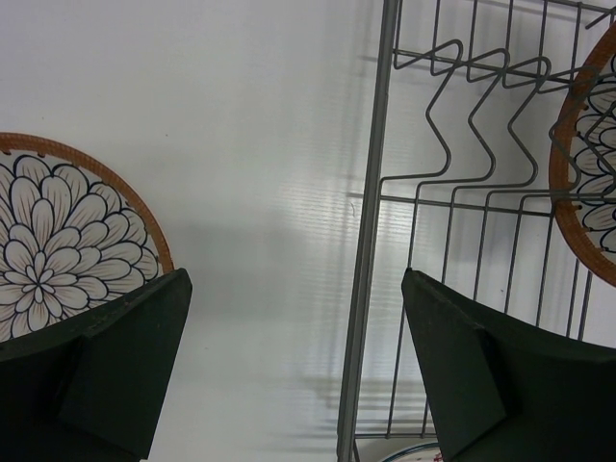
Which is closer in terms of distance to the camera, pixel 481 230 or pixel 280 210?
pixel 280 210

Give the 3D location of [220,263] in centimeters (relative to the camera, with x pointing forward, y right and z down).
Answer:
(29.2, -7.0, 2.5)

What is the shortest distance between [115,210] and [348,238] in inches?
6.86

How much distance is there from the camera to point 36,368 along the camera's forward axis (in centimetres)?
6.5

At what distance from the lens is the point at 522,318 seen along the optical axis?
0.33 m

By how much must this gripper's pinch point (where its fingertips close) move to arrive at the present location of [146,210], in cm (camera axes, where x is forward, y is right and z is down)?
(9.7, -10.1, -3.2)

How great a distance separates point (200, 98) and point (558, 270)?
0.34m

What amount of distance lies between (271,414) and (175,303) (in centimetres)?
21.4

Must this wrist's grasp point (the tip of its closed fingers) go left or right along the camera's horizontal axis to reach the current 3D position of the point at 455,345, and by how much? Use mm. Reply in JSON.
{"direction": "right", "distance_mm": 43}

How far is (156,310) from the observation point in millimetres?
115

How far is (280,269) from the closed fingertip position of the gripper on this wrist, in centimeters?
15.1

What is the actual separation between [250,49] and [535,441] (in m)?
0.29

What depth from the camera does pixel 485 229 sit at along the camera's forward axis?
0.32 meters

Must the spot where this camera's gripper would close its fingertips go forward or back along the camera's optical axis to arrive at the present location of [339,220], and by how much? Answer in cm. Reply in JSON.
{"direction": "forward", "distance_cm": 15.4}

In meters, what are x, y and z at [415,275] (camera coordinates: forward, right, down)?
(0.131, 0.036, 0.015)

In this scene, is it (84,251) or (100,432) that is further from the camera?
(84,251)

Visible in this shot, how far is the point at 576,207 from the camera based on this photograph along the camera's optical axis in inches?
11.42

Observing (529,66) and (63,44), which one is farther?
(529,66)

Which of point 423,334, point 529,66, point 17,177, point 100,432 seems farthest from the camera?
point 529,66

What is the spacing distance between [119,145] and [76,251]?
83 millimetres

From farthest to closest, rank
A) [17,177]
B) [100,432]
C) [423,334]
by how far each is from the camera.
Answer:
[17,177], [423,334], [100,432]

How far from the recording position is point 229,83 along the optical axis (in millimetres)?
283

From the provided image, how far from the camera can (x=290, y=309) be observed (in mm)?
302

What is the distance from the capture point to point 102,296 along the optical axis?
0.27m

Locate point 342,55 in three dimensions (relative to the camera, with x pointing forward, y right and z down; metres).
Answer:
(0.294, 0.024, -0.138)

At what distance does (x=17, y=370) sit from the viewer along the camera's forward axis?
0.06 meters

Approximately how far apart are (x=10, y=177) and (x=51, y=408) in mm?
250
